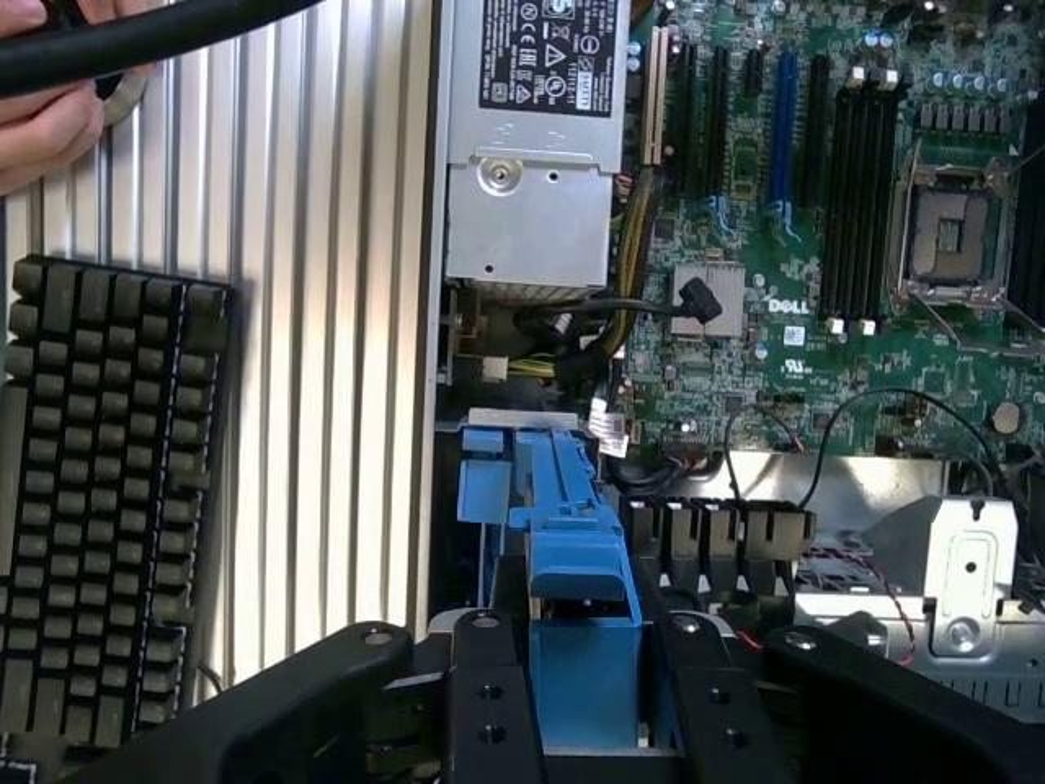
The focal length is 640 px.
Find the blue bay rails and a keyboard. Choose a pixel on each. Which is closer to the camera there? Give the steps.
Blue bay rails: at (498, 474), depth ≈ 26.6 cm
Keyboard: at (98, 490), depth ≈ 37.8 cm
Compare the depths: 26.6 < 37.8
Closer to the camera: blue bay rails
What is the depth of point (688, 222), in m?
0.397
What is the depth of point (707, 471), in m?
0.418
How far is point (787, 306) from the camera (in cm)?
40.6
